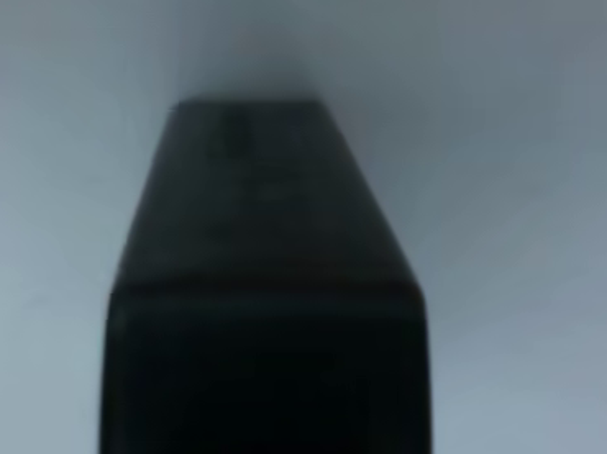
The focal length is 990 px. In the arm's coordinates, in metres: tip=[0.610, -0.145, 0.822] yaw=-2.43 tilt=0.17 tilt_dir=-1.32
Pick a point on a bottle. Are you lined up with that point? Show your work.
Bottle: at (256, 284)
Spot straight below the gripper: (270, 398)
Offset right in the image ≈ -0.004 m
Offset up in the image ≈ 0.020 m
Image right, in the arm's axes = (cos(yaw), sin(yaw)) = (cos(-2.43), sin(-2.43)) = (-0.757, -0.653)
Image up, in the arm's axes = (-sin(yaw), cos(yaw)) = (0.653, -0.757)
Move = offset right × image right + offset up × image up = -0.004 × (-0.757, -0.653) + 0.020 × (0.653, -0.757) = (0.016, -0.013) m
New position = tip + move = (0.610, -0.145) + (0.016, -0.013) = (0.626, -0.158) m
Length of the move = √(0.016² + (-0.013)²) = 0.021 m
Lined up (within 0.02 m)? 0.021 ≥ 0.02, so no
